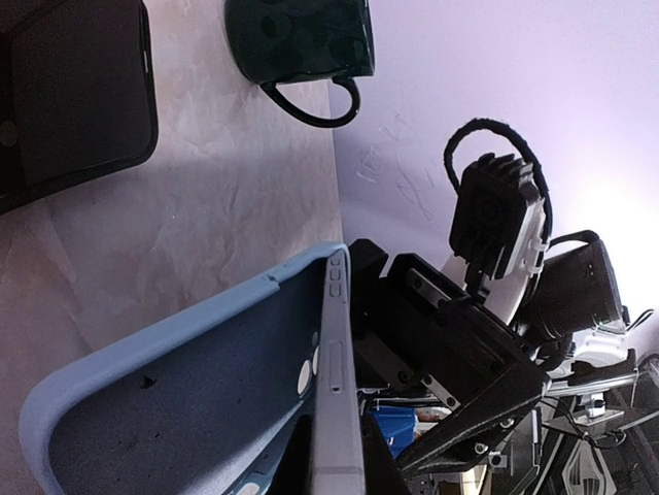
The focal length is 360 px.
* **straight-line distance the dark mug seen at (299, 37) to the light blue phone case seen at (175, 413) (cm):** 20
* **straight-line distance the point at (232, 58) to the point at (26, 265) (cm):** 18
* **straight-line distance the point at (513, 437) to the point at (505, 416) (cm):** 81
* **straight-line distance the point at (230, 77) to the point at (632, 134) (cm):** 69
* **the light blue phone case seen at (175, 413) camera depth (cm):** 8
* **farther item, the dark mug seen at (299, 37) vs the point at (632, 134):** point at (632, 134)
